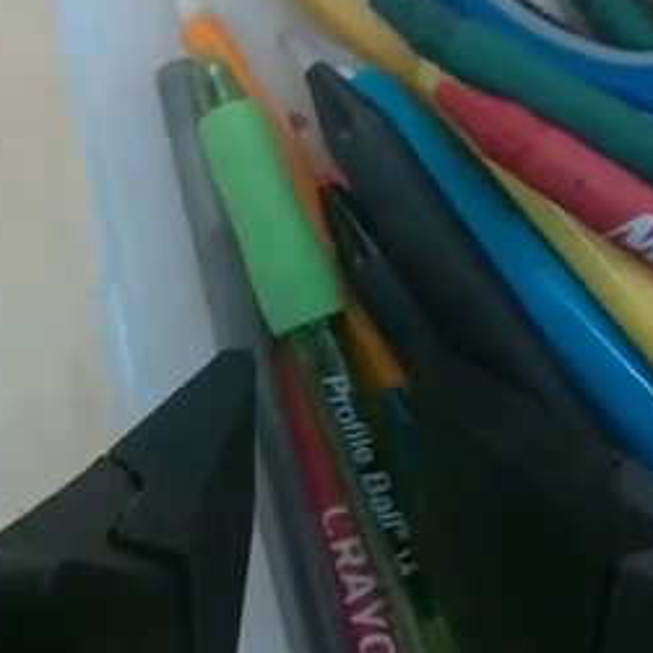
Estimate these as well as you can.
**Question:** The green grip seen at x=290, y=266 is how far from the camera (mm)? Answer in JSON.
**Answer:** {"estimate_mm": 117}

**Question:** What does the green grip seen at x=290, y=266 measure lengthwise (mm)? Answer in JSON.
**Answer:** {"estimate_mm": 34}

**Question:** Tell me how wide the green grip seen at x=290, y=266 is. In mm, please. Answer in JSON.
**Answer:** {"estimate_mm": 10}

